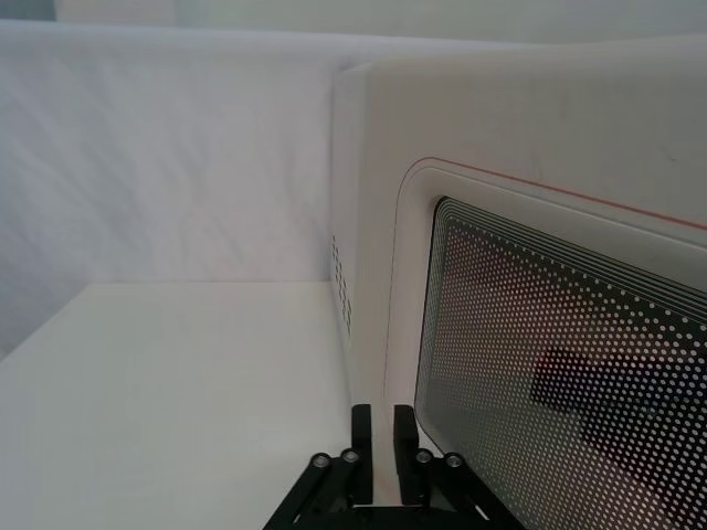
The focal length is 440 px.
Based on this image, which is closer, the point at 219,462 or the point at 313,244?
the point at 219,462

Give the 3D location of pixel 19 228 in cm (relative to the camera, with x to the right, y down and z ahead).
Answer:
(-39.7, -4.4, 51.0)

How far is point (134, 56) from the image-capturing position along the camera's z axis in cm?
45.1

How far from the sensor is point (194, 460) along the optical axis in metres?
0.300

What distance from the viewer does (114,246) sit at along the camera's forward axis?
1.748 ft

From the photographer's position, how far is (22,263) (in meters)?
0.527

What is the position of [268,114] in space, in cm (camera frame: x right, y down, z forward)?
(-9.8, -16.8, 48.7)

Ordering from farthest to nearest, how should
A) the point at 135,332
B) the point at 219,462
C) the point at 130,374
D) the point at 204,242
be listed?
the point at 204,242
the point at 135,332
the point at 130,374
the point at 219,462

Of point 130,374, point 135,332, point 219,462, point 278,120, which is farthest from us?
point 278,120

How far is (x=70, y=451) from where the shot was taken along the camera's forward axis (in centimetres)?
30.3

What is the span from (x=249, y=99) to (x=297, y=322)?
0.821ft

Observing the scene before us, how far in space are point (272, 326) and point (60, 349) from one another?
20.0 cm

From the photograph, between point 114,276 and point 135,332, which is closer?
point 135,332

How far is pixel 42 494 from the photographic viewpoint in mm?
272

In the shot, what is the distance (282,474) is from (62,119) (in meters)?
0.438

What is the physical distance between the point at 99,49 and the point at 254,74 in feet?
0.514

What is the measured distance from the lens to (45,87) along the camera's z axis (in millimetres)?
455

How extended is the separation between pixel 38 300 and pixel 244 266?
263 mm

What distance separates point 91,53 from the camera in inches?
17.58

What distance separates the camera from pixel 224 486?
28.4cm

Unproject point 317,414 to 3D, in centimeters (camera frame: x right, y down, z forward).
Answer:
(-3.1, 11.8, 34.6)

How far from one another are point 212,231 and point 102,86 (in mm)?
191
